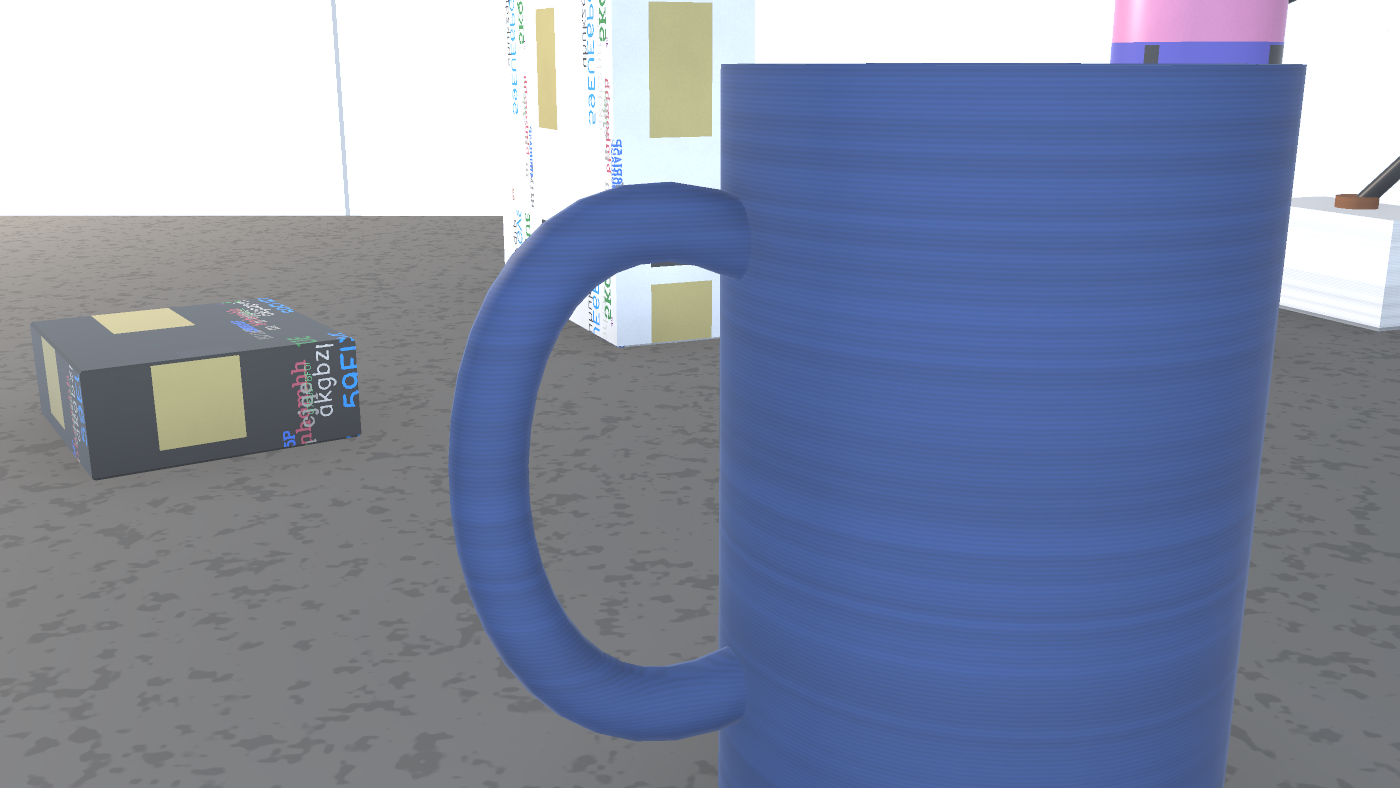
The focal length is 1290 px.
Relative to the camera, pixel 917,46 sits at a depth of 349.4 centimeters.
From the viewpoint of this photo, the box at 193,384 is 35.3 centimeters away.
The camera depth at pixel 16,119 is 326.1 centimeters.
